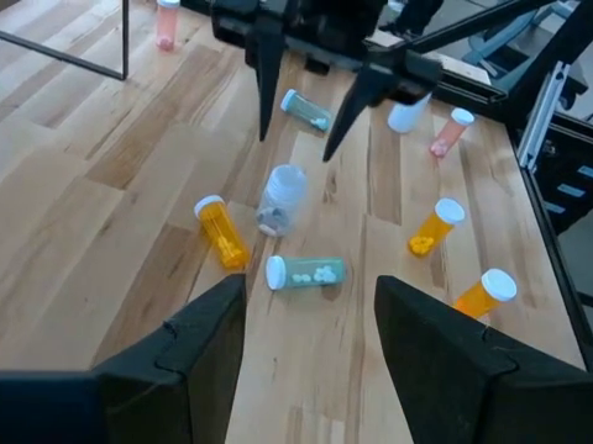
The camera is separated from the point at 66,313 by 27 cm.
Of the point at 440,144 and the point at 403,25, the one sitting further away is the point at 440,144.
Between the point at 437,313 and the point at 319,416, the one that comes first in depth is the point at 437,313.
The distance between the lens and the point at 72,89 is 41 cm.
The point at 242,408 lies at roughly 27 cm from the camera.
